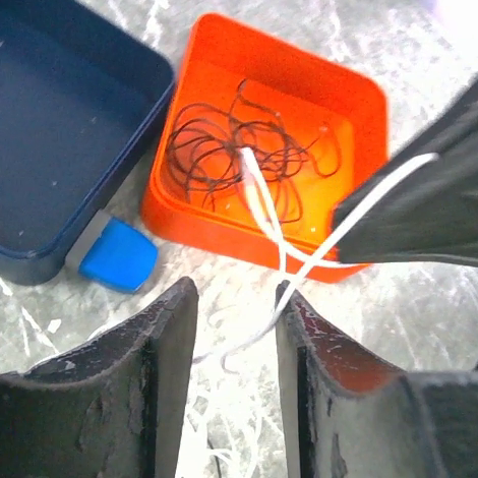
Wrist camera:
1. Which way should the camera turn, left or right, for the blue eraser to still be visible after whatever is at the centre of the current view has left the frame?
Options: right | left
left
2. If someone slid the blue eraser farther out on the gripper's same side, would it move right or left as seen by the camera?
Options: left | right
left
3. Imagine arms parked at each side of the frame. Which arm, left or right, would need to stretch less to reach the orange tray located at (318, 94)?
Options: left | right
right
